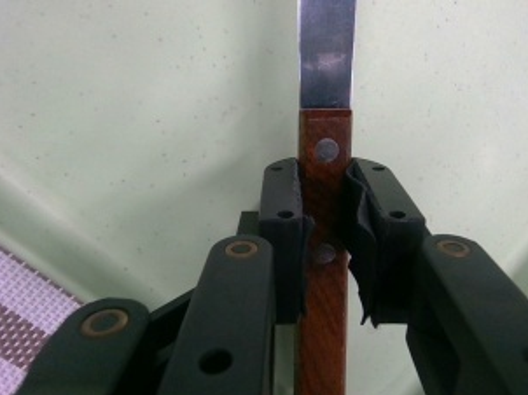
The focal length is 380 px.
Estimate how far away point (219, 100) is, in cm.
10.7
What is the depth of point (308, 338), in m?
0.104
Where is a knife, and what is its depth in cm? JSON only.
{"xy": [319, 182], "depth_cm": 9.4}
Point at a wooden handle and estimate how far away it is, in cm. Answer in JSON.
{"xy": [324, 156], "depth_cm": 9.3}
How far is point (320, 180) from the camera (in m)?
0.094
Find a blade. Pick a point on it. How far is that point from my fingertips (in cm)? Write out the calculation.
Where the fingertips would meet: at (331, 216), depth ≈ 11.2 cm
Blade: at (320, 93), depth ≈ 9.1 cm
Forward = object depth - fingertip depth = 9.1 - 11.2 = -2.1 cm
Right of the fingertips ≈ -0.4 cm
Down from the fingertips ≈ -3.0 cm
Straight-line distance = √(forward² + right² + down²) = √((-2.1)² + (-0.4)² + (-3.0)²) = 3.7 cm
